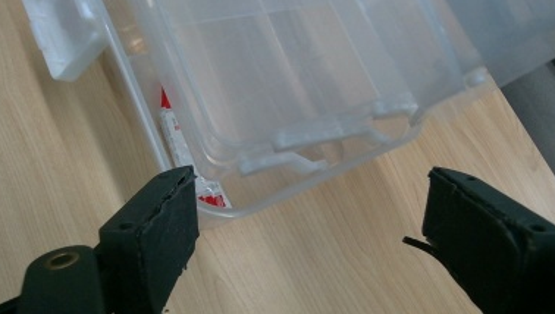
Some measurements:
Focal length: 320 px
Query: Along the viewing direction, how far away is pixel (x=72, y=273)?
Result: Roughly 2.3 inches.
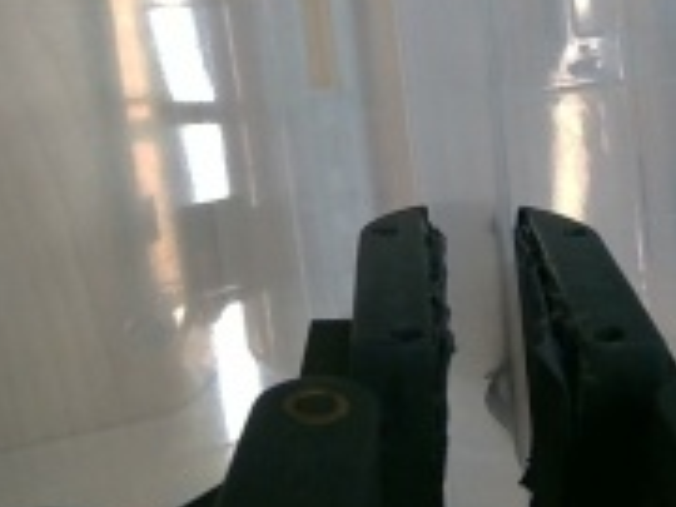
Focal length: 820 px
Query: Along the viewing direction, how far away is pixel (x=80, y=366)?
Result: Roughly 10.5 inches.
